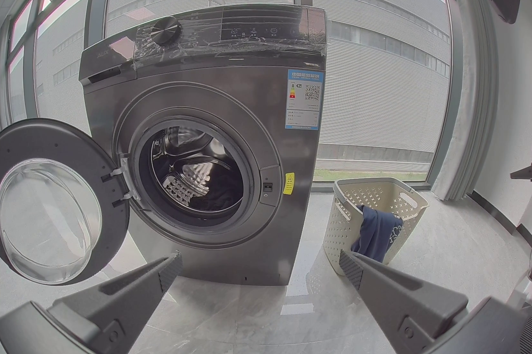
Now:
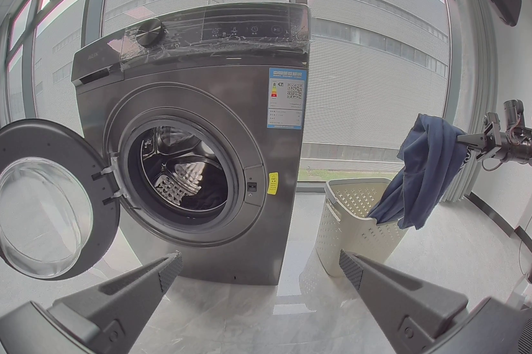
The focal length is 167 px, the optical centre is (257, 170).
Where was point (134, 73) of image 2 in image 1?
[148, 72]
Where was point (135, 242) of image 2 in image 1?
[142, 244]
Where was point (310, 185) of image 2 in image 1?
[318, 185]
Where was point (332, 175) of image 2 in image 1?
[333, 175]
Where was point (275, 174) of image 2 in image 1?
[291, 175]
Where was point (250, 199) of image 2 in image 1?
[265, 199]
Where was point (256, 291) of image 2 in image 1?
[266, 292]
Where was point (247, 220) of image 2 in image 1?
[261, 220]
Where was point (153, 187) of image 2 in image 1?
[163, 188]
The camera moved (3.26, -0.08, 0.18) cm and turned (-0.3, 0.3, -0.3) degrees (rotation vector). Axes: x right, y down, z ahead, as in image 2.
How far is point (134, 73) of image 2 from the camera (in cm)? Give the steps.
Same point in image 1: (148, 72)
Lens distortion: too large to triangulate
Estimated depth ≈ 26.2 cm
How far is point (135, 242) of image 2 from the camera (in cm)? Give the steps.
Same point in image 1: (142, 244)
Lens distortion: too large to triangulate
Estimated depth ≈ 50.2 cm
